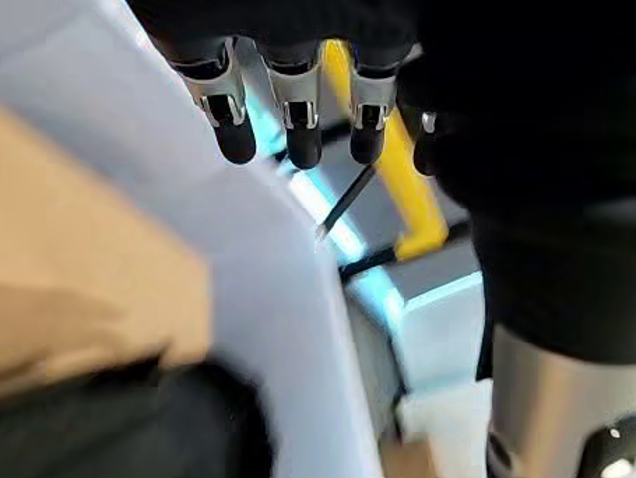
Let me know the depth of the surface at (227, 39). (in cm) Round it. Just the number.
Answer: 13
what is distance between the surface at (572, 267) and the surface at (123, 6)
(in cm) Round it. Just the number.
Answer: 27
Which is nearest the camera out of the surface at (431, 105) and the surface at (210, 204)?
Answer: surface at (431, 105)
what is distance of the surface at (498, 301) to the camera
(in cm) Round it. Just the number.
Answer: 7
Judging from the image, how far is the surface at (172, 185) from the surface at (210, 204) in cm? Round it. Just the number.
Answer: 4
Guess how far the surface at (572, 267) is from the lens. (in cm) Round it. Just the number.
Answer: 6
